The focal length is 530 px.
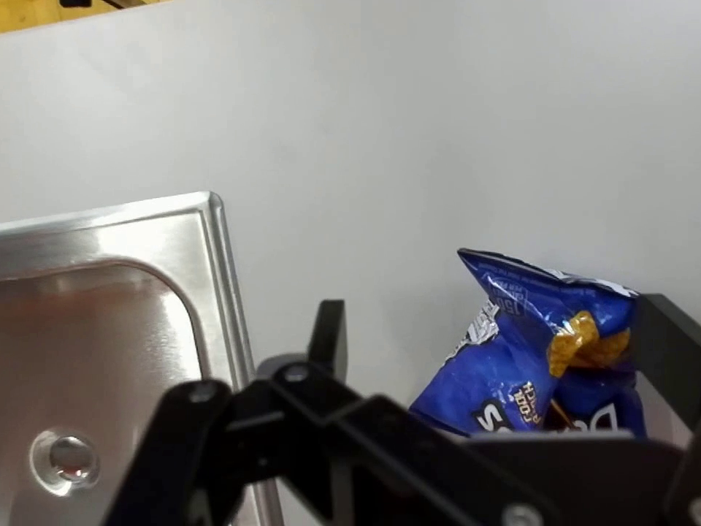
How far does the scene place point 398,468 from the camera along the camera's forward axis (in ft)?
0.27

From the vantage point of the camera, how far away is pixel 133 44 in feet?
1.05

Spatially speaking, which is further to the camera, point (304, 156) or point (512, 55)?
point (304, 156)

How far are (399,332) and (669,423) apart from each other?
0.17m

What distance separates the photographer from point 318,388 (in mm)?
109

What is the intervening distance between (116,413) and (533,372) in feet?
0.91

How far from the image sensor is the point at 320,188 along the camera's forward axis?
1.031 ft

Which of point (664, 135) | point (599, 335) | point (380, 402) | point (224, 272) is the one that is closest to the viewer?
point (380, 402)

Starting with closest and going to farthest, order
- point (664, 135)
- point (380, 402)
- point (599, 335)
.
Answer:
point (380, 402), point (599, 335), point (664, 135)

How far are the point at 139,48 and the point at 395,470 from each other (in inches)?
12.33

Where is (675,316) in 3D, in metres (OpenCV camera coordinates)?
(0.086, 0.014, 0.135)

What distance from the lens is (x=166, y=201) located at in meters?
0.33

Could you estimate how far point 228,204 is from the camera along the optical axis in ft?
1.07

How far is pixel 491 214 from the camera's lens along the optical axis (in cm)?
30.0

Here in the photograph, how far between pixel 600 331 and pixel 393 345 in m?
0.13

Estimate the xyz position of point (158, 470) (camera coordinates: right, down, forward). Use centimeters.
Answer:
(-3.1, 3.3, 8.9)

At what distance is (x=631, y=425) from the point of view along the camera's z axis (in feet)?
0.90

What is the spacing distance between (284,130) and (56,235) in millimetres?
159

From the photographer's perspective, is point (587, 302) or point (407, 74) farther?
point (407, 74)

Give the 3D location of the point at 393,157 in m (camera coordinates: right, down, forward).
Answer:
(0.025, -0.061, 0.304)

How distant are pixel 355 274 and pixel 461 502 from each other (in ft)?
0.82

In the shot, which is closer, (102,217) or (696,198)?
(696,198)

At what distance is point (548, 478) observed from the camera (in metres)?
0.08
